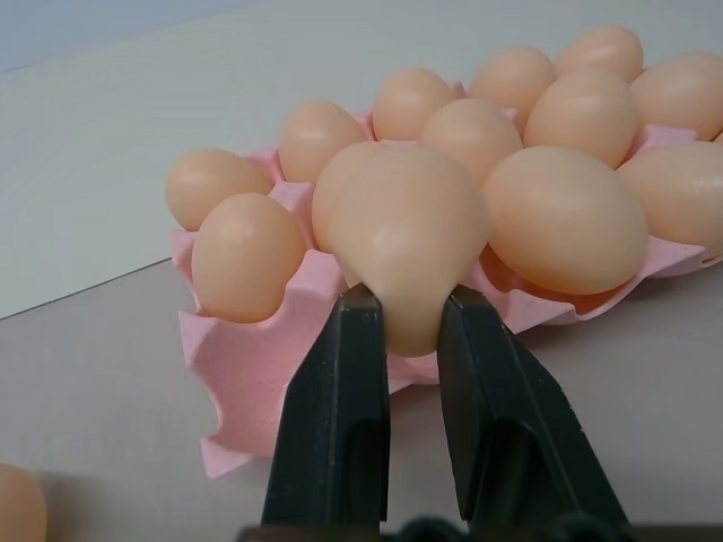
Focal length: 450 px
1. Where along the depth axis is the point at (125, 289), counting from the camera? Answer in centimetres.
about 20.1 centimetres
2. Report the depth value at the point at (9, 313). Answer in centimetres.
about 19.9 centimetres
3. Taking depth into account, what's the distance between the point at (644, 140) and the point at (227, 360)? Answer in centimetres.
about 17.2 centimetres
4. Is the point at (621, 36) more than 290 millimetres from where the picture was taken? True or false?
false
